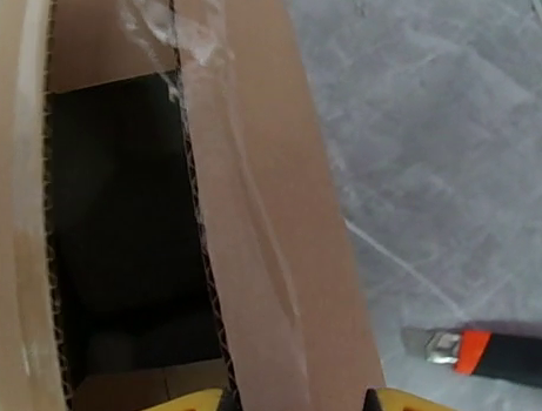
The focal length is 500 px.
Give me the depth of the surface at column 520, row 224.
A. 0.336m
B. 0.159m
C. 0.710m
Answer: A
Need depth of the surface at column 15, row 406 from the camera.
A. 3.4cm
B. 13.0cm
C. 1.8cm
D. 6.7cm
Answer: B
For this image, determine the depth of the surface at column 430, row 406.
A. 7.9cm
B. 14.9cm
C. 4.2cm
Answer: A
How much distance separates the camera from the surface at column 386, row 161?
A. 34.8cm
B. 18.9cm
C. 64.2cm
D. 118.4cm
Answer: A
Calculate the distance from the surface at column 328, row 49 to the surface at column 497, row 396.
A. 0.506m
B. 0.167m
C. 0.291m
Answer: C
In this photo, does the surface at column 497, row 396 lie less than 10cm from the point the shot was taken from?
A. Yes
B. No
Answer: B
